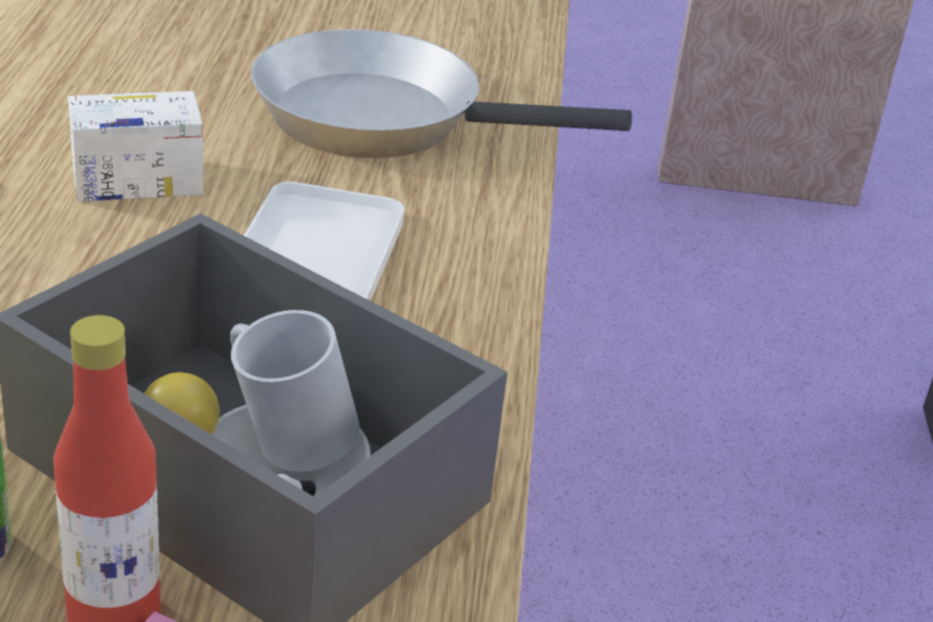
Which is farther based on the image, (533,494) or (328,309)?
(533,494)

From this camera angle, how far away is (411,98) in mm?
1644

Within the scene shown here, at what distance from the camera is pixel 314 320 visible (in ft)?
3.527

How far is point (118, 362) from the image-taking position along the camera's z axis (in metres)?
0.861

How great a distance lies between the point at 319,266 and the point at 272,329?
27.2 centimetres

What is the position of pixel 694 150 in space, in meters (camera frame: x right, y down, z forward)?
(0.453, -0.320, 2.990)

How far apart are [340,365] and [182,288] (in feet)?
0.638

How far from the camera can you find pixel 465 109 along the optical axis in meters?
1.544

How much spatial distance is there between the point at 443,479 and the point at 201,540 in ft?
0.552

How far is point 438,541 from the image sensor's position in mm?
1071

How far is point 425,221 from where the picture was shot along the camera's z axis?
56.71 inches

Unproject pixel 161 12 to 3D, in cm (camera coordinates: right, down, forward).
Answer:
(-36.1, -35.4, 178.3)

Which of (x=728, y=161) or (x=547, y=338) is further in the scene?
(x=728, y=161)

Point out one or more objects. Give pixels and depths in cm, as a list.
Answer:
- bottle (106, 487): 88.6 cm
- mug (300, 403): 104.1 cm

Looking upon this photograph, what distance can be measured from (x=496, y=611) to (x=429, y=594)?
0.048m

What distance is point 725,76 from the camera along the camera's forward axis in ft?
9.503

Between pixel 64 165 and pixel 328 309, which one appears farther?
pixel 64 165

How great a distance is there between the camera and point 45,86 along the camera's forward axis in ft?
5.244
